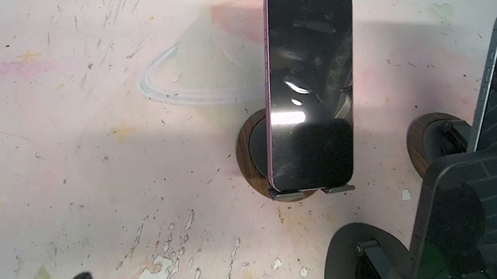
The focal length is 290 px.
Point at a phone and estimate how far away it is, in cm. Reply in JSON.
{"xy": [306, 11], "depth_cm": 22.2}
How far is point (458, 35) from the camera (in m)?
0.412
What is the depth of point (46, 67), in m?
0.318
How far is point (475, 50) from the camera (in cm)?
40.0
